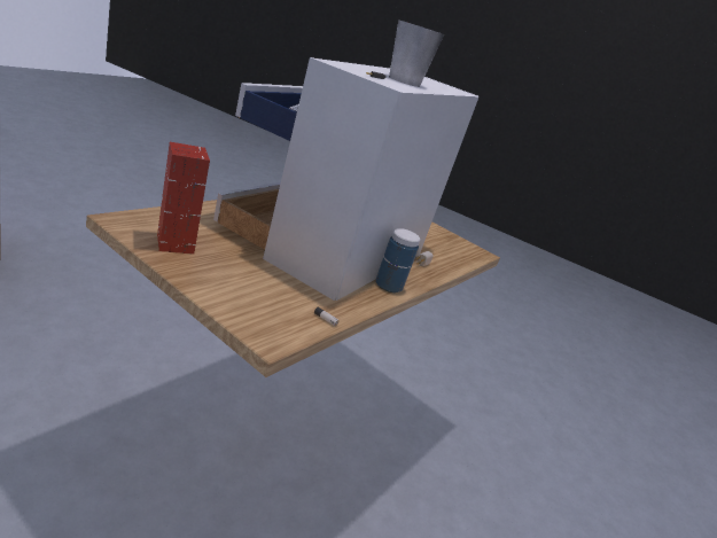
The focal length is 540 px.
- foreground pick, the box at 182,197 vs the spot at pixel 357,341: the box at 182,197
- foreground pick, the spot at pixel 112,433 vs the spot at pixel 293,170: the spot at pixel 293,170
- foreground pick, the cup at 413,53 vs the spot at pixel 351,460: the cup at 413,53
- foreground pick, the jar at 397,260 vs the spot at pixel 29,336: the jar at 397,260
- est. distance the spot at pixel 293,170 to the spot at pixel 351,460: 1.066 metres
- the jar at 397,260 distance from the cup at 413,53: 0.410 metres
